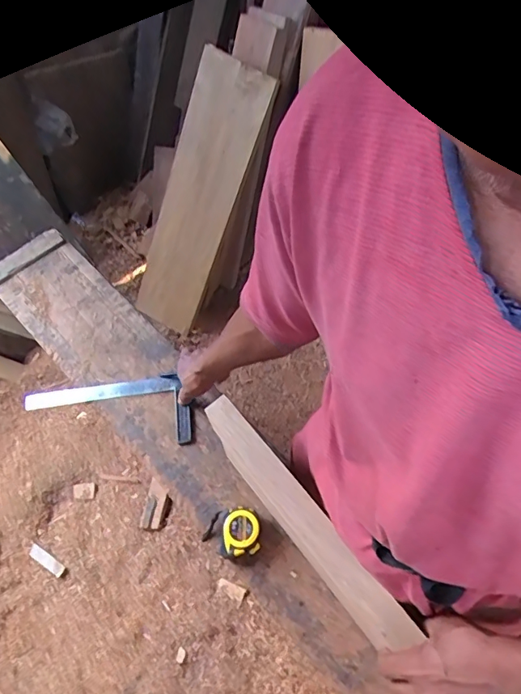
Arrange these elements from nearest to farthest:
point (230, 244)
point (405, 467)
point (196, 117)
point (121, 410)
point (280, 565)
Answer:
point (405, 467), point (280, 565), point (121, 410), point (196, 117), point (230, 244)

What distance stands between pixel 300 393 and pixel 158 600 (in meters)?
0.757

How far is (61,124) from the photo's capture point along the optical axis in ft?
4.221

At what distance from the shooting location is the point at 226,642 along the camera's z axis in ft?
2.577

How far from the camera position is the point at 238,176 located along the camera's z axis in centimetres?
111.9

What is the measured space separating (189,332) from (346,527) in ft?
3.286

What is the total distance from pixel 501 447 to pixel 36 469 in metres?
1.026

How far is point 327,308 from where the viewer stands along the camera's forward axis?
34.3cm

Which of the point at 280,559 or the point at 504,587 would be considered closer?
the point at 504,587

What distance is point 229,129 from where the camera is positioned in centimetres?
107.8

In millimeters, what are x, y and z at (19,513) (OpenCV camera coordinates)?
(-499, 344, 987)

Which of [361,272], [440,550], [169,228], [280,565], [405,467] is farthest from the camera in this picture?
[169,228]

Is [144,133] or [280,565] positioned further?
[144,133]

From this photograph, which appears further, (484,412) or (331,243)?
(331,243)

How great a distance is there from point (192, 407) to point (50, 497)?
1.419 feet

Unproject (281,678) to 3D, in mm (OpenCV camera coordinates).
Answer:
(33, 535, 770)

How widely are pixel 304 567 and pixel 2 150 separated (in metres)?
1.007

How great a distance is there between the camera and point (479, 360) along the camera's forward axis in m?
0.244

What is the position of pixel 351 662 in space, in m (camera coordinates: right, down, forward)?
(0.127, 0.439, 0.664)

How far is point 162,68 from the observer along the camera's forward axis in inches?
51.83

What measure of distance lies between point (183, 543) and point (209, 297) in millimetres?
773

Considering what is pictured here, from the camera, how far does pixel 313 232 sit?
0.302 m

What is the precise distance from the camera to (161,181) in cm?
149.2
